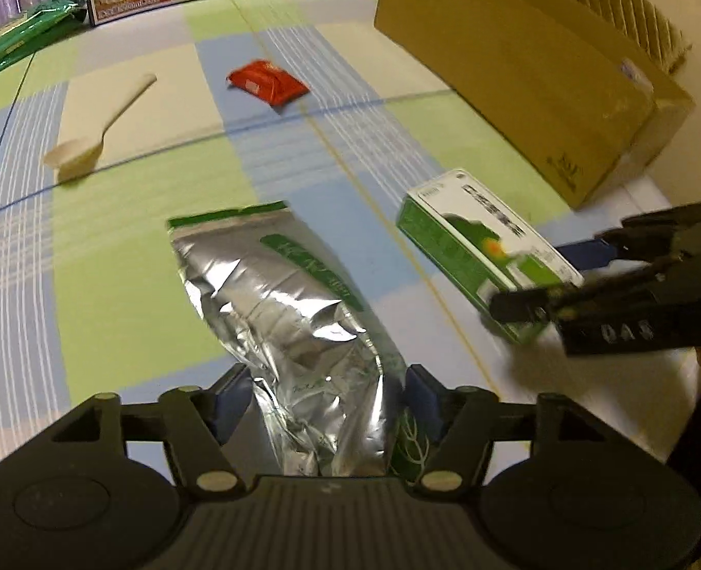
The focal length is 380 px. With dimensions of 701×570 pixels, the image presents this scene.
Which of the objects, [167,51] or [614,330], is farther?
[167,51]

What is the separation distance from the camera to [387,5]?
370mm

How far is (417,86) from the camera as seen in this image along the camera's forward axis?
0.35 metres

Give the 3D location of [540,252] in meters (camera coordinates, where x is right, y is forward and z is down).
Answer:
(0.115, 0.212, -0.019)

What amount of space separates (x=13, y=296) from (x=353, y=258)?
22.6 cm

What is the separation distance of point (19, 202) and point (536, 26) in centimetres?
44.0

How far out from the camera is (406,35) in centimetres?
37.4

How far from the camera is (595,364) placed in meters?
0.23

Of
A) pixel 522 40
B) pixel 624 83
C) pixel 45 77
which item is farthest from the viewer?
pixel 45 77

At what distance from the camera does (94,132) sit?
9.89 inches

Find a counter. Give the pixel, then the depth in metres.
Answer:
(137, 278), 0.202 metres

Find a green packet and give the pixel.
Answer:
(14, 41)

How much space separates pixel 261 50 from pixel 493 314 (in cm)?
34.5

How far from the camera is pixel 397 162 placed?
286mm

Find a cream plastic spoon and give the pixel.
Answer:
[77, 152]

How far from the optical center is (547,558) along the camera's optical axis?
3.9 cm

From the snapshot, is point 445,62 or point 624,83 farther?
point 445,62

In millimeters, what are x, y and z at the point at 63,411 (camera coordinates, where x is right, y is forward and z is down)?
(-152, 155, 69)

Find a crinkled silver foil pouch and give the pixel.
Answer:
(281, 299)

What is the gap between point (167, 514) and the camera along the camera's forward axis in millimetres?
48

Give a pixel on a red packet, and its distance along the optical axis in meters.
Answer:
(268, 83), 0.289 meters

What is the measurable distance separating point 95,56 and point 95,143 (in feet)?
0.60
